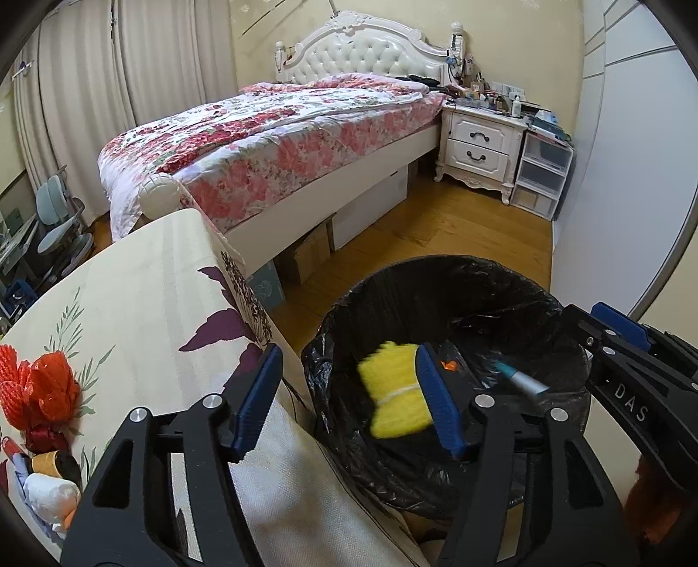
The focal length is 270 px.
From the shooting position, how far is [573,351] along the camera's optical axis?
19.9 cm

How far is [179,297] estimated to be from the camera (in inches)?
7.14

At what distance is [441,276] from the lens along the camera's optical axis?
0.308 m

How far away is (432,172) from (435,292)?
66.84 inches

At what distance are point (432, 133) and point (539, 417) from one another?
5.614 ft

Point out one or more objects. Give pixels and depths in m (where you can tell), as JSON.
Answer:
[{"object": "white band", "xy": [395, 394]}, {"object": "floral-cloth table", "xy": [144, 305], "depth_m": 0.174}, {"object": "black-lined round bin", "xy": [541, 305], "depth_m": 0.247}]

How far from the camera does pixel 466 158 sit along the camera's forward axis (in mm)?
1454

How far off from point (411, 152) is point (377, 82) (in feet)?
1.838

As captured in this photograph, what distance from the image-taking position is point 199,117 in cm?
102.3

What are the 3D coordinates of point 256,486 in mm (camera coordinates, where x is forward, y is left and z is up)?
(96, 45, -98)

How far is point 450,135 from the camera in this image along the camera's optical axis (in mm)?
1424

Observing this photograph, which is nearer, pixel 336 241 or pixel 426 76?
pixel 336 241

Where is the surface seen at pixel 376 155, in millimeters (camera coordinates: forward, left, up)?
(1031, -109, 527)

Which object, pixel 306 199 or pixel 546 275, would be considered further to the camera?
pixel 546 275

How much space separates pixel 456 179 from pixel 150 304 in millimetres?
1958

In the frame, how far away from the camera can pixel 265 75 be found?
2.305 meters

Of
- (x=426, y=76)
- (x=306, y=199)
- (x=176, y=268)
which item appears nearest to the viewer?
(x=176, y=268)

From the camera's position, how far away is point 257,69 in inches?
90.15
